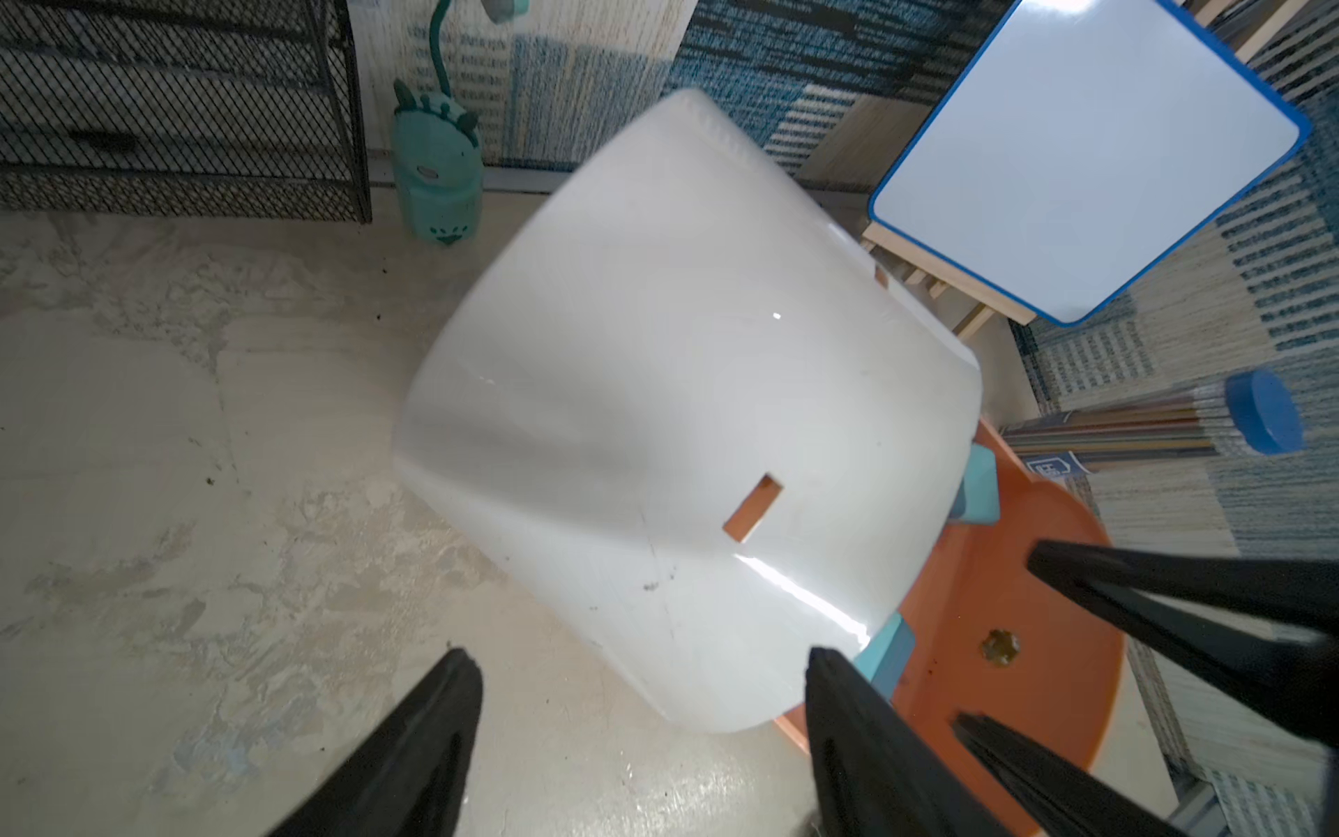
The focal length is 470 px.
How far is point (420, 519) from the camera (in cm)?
32.5
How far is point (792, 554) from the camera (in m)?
0.14
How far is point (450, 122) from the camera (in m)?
0.30
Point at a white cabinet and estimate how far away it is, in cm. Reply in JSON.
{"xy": [687, 398], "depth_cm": 14.0}
